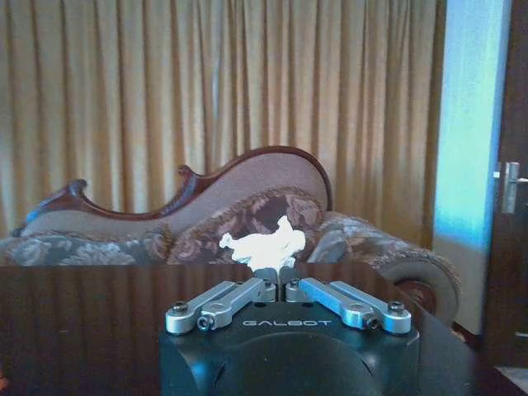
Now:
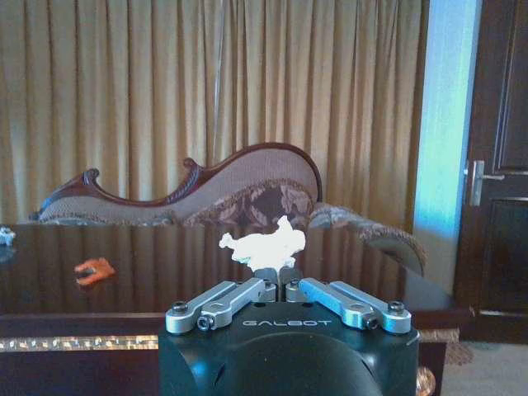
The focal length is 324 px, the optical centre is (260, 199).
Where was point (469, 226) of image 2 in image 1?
[501, 237]
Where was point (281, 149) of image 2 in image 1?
[286, 153]
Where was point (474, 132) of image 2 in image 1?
[506, 130]
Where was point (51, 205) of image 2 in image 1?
[34, 221]
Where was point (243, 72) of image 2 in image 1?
[244, 70]
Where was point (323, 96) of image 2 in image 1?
[331, 94]
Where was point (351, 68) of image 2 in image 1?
[361, 63]
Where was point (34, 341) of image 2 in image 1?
out of view
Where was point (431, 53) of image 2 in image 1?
[451, 42]
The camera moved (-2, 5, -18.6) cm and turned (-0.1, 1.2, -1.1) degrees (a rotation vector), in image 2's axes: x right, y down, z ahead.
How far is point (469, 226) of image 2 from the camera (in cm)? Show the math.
Same point in image 1: (501, 237)
Lens distortion: small
With the camera's turn undone = (501, 237) rotated by (0.1, -1.2, 1.1) degrees = (490, 240)
Shift in x = 490 - 469 = 21 px
Pixels from centre = 490 - 260 = 230 px
Depth = (focal length * move right - pixels from centre * move ahead) / shift = (324 * (-2) - 230 * (-18.6)) / 21 = (-648 - (-4278)) / 21 = 3630 / 21 = 172.9 cm
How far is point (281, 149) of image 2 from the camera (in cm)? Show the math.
Same point in image 1: (286, 153)
Lens distortion: small
With the camera's turn undone = (286, 153) rotated by (0.1, -1.2, 1.1) degrees = (280, 153)
Shift in y = 153 - 149 = 4 px, too small to triangulate
Estimated depth ≈ 194.4 cm
